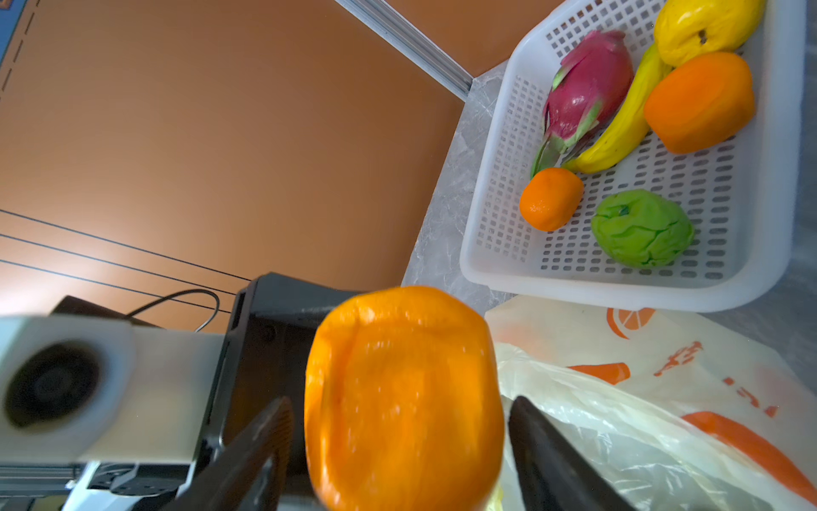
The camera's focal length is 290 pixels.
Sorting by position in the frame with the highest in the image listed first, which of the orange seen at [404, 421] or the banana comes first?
the banana
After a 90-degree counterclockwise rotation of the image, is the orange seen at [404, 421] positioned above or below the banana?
below
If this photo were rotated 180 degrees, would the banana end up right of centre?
no
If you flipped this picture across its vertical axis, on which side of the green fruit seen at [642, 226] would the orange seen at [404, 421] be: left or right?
right
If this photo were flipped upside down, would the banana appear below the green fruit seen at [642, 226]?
yes
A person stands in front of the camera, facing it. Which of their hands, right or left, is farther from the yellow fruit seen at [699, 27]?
right
